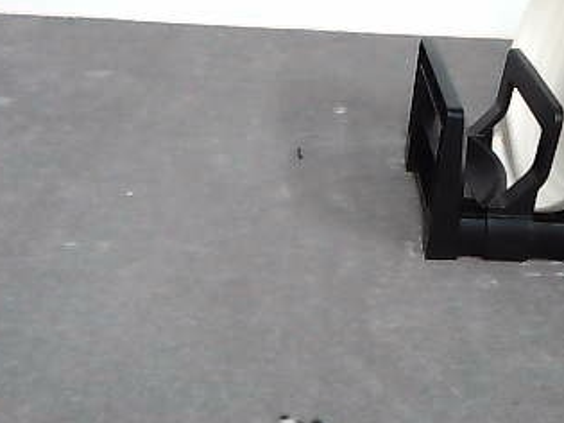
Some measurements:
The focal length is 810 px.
> is the spot at pixel (486, 258) nearer to camera compared to the spot at pixel (128, 379)
no
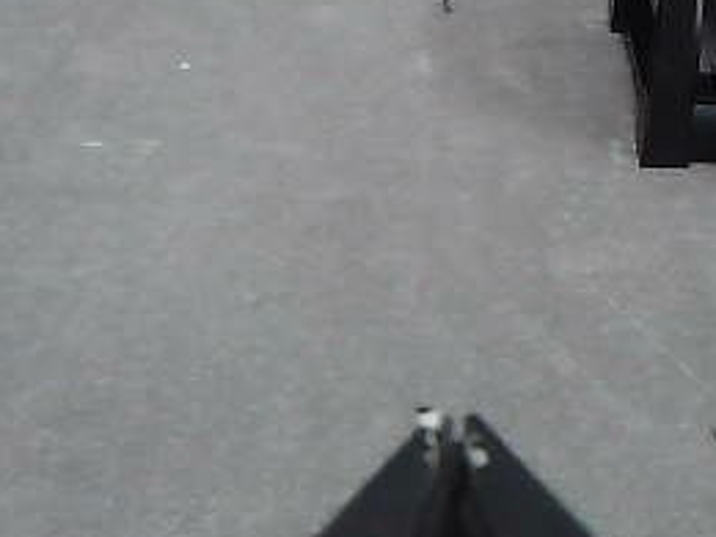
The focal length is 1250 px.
> is the spot at pixel (667, 411) nearer to camera compared to the spot at pixel (31, 42)
yes
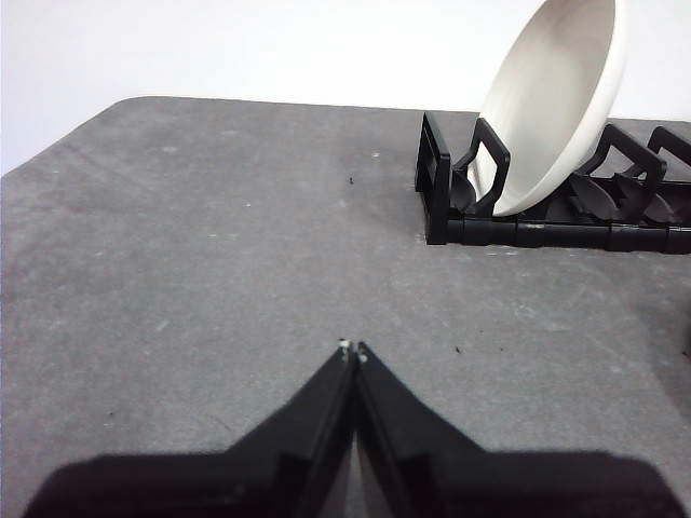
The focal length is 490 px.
> is the spot at pixel (459, 435) nearer to camera compared to the spot at pixel (156, 106)
yes
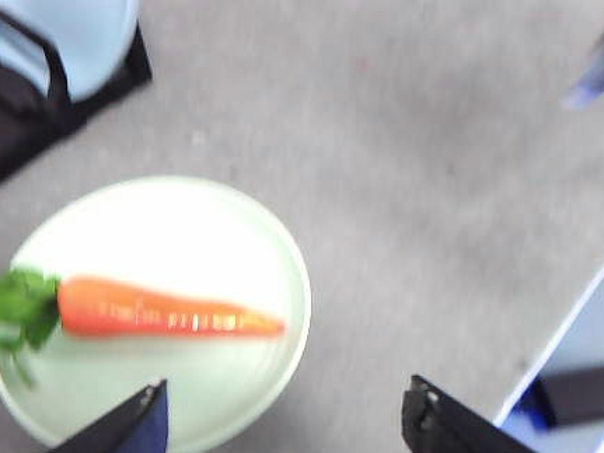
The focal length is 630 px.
> is the spot at pixel (205, 73) nearer to camera compared to the spot at pixel (522, 366)
no
